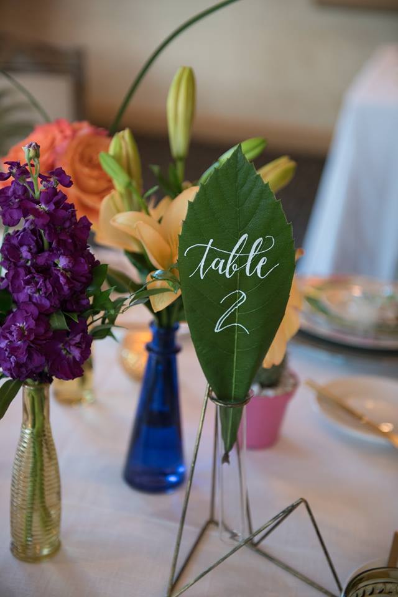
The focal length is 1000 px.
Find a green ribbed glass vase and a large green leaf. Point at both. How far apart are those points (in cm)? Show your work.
Green ribbed glass vase: pixel (35, 481), depth ≈ 84.0 cm
Large green leaf: pixel (236, 285), depth ≈ 77.3 cm
Gap in the image plane ≈ 23.3 cm
Depth gap = 84.0 - 77.3 = 6.7 cm
Straight-line distance = sqrt(gap in the image plane^2 + depth gap^2) = sqrt(23.3^2 + 6.7^2) = 24.2 cm
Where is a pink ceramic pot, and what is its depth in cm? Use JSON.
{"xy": [268, 411], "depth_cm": 103.6}
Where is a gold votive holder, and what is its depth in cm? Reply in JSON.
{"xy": [135, 351], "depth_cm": 116.9}
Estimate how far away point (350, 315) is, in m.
1.31
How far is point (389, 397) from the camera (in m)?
1.17
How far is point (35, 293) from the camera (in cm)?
75.0
